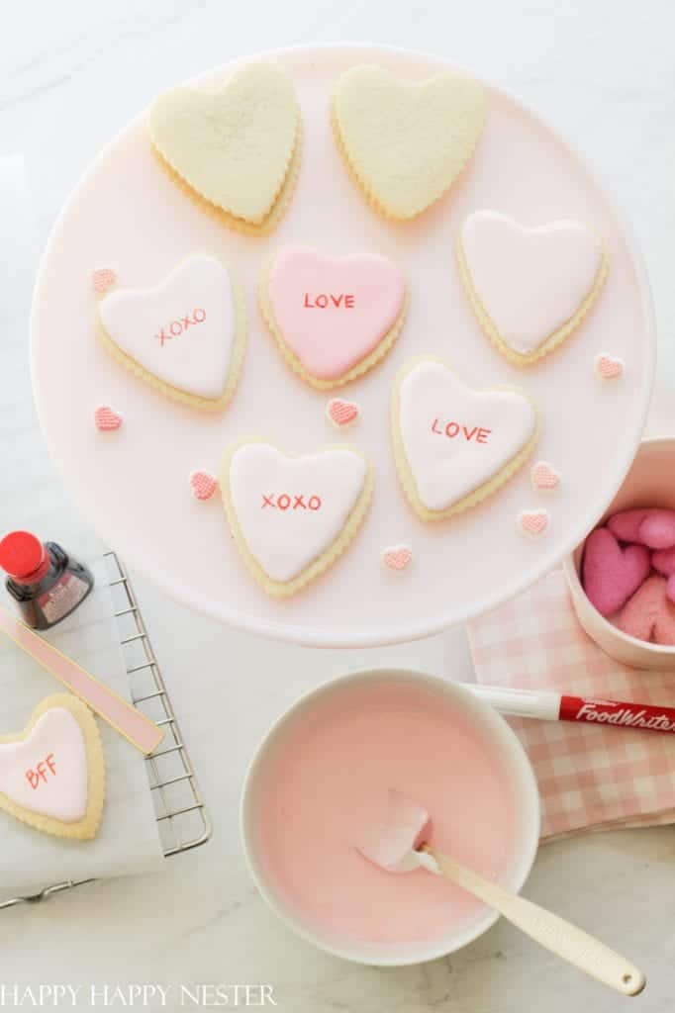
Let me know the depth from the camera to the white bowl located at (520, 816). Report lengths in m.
0.870 m
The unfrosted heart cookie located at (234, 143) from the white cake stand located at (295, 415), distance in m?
0.136 m
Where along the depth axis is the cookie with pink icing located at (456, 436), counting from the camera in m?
0.794 m
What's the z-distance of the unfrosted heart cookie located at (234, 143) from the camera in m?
0.808 m
